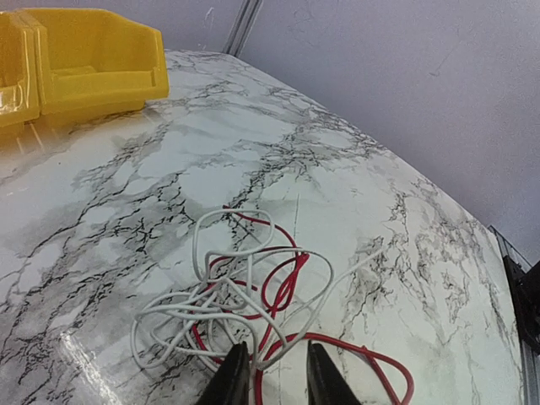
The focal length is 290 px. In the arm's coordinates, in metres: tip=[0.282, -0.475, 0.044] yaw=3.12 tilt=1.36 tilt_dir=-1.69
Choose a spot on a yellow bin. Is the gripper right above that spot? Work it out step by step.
Yellow bin: pixel (99, 61)
Spot straight below the gripper: (247, 380)
Offset right in the picture ≈ -0.225 m
Offset up in the picture ≈ 0.283 m
Picture right, in the arm's axes = (cos(yaw), sin(yaw)) = (cos(3.12), sin(3.12)) = (-1.000, 0.022)
Picture up, in the arm's axes = (-sin(yaw), cos(yaw)) = (-0.022, -1.000)
Move = offset right * picture right + offset up * picture up = -0.225 * (-1.000, 0.022) + 0.283 * (-0.022, -1.000) = (0.219, -0.288) m
Goal = tip + move = (0.282, -0.475) + (0.219, -0.288) = (0.501, -0.763) m
Distance to move = sqrt(0.219^2 + (-0.288)^2) = 0.362 m
Lined up (within 0.02 m)? 0.362 >= 0.02, so no
